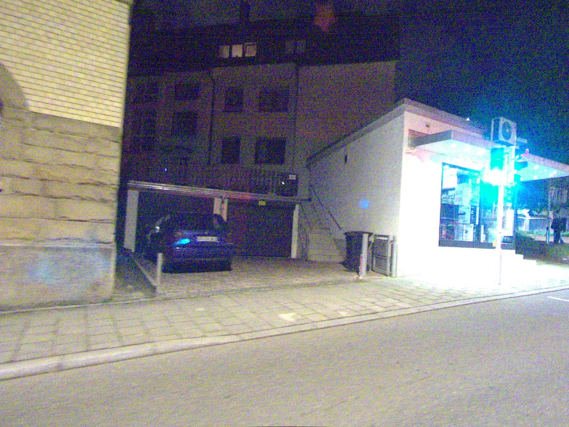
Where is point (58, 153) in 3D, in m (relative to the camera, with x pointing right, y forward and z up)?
(-3.30, 5.19, 0.84)

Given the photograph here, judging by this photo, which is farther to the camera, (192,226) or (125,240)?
(125,240)

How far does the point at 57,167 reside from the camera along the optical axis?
5.18 meters

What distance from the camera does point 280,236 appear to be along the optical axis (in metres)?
13.5

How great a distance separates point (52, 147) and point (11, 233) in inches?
50.5

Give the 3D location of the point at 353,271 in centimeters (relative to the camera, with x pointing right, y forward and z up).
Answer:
(171, 866, -139)

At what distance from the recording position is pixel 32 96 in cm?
505

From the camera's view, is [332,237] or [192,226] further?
[332,237]

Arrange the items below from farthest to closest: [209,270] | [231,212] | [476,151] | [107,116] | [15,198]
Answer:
1. [231,212]
2. [476,151]
3. [209,270]
4. [107,116]
5. [15,198]

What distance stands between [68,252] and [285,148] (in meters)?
13.9

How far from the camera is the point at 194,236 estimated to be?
26.1 feet

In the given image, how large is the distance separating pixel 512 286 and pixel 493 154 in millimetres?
2956

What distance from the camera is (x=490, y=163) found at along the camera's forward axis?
830 centimetres

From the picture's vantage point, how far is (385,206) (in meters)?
9.32

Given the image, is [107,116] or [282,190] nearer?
[107,116]

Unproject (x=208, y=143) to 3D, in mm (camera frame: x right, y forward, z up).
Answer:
(-4158, 19256, 3694)

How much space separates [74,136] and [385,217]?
7189mm

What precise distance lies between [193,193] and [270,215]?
2939 mm

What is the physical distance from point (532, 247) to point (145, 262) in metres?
18.9

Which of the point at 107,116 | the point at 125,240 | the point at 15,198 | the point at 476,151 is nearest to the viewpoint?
the point at 15,198

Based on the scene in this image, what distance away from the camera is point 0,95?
16.0 feet

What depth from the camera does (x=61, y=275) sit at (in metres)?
5.18

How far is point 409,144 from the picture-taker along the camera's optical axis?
8.85 m
